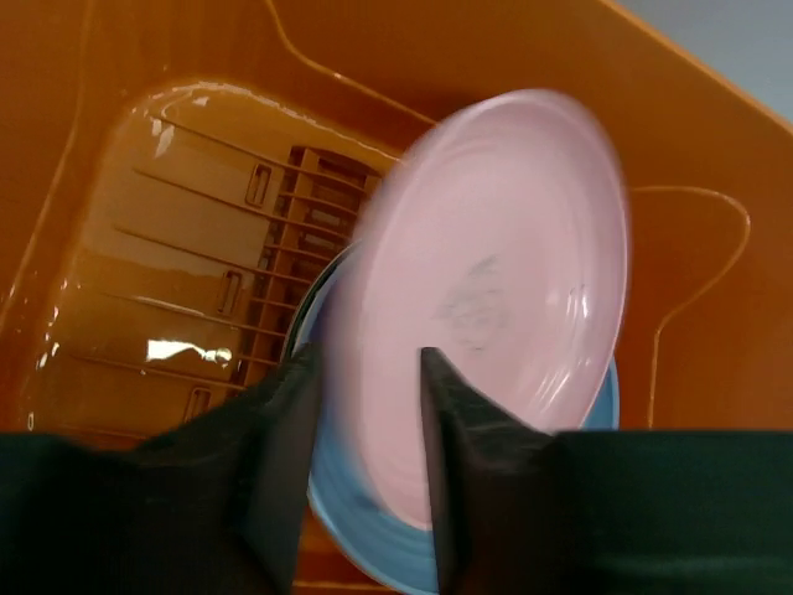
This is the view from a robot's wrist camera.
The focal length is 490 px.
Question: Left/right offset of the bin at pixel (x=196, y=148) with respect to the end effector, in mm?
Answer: left by 98 mm

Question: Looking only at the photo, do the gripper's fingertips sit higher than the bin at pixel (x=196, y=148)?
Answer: no

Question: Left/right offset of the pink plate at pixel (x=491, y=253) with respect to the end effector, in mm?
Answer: right by 54 mm

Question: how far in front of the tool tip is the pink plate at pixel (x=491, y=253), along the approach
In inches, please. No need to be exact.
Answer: 3 in

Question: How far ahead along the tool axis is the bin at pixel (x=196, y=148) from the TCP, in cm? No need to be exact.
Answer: 15 cm

